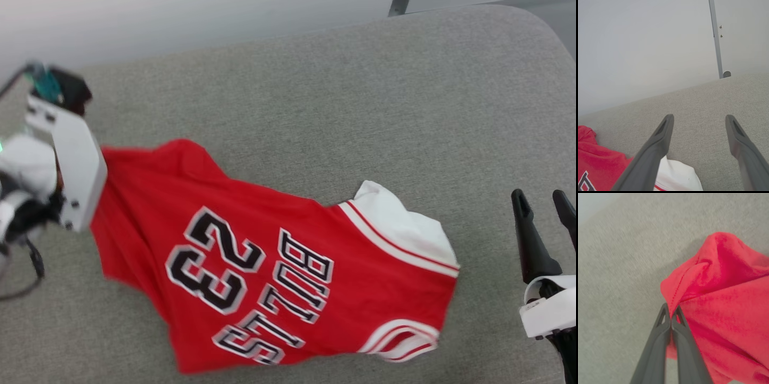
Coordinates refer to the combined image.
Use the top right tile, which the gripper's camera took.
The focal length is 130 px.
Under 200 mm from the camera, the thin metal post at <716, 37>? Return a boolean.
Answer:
false
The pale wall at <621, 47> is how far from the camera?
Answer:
Somewhere near 56.1 cm.
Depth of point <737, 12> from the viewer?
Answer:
Its depth is about 51.3 cm.
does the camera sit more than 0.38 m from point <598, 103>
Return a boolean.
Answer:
true
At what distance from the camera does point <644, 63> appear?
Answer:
That's 59.7 cm.
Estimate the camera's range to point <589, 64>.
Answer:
The depth is 59.8 cm.
